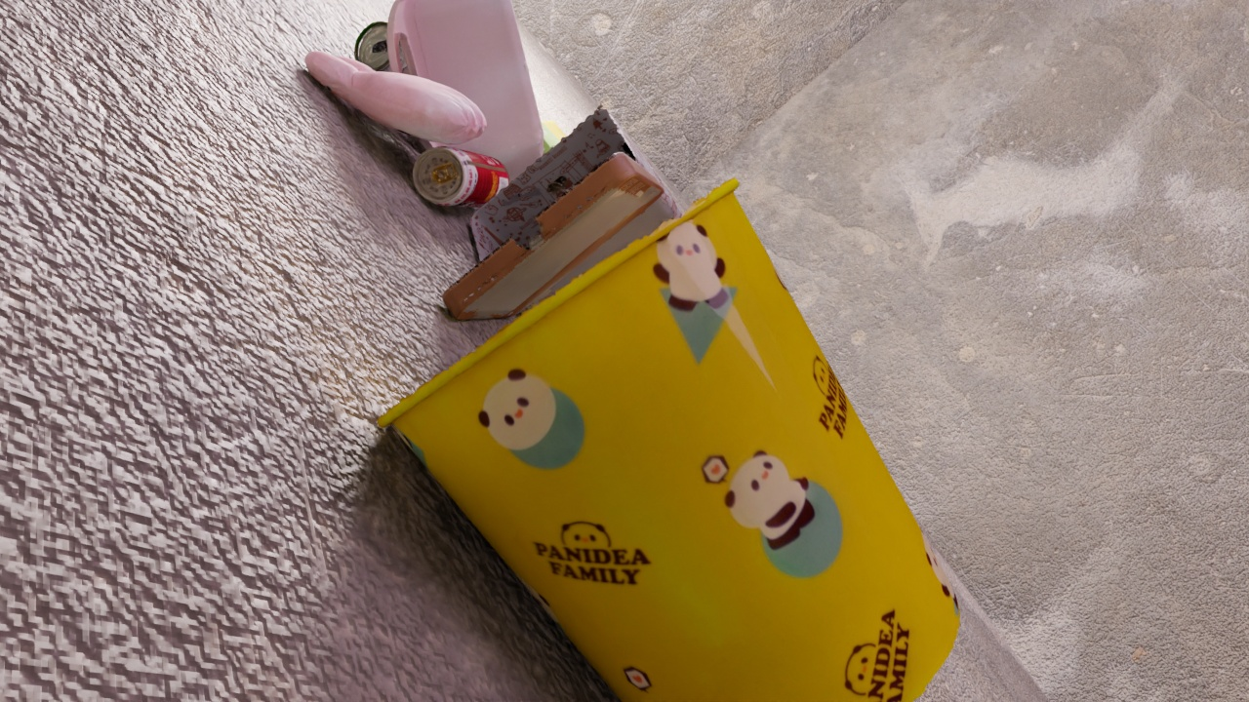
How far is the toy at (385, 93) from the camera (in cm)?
81.1
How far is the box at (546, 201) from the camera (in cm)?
77.3
